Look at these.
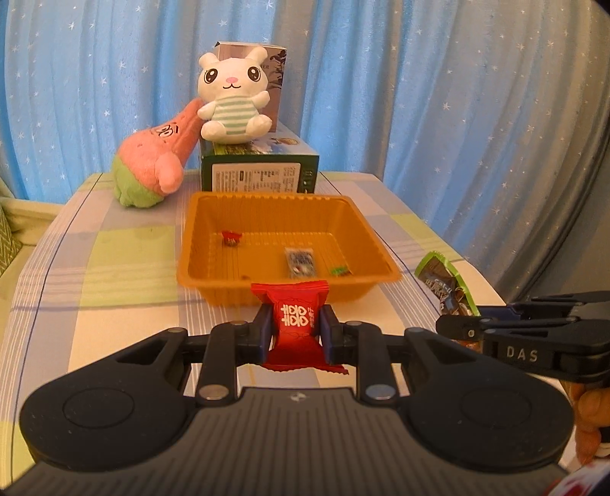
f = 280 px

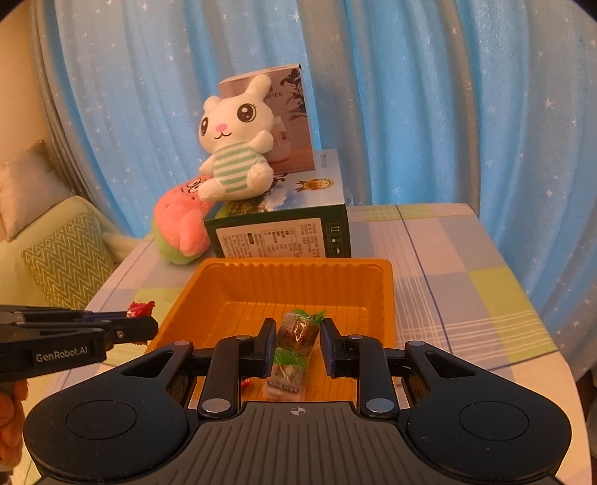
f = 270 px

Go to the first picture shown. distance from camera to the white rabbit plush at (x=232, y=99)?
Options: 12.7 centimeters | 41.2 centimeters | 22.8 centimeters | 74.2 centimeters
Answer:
41.2 centimeters
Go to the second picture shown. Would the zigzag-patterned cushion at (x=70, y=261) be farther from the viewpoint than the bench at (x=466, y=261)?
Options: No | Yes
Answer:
Yes
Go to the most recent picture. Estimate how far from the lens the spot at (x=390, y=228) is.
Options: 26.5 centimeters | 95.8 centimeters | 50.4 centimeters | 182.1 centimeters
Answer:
50.4 centimeters
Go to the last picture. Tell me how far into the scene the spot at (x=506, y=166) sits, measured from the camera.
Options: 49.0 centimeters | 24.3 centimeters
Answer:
49.0 centimeters
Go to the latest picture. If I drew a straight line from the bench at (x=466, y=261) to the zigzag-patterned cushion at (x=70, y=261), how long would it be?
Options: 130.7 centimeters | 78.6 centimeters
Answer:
130.7 centimeters
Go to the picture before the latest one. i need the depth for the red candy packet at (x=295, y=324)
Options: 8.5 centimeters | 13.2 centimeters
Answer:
13.2 centimeters
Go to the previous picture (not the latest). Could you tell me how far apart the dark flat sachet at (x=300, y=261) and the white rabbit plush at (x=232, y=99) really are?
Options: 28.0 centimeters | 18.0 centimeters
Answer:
28.0 centimeters
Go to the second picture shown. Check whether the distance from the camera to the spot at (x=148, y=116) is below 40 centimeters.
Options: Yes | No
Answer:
No
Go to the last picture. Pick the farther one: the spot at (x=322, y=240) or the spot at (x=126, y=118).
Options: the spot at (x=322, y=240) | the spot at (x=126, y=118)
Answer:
the spot at (x=126, y=118)
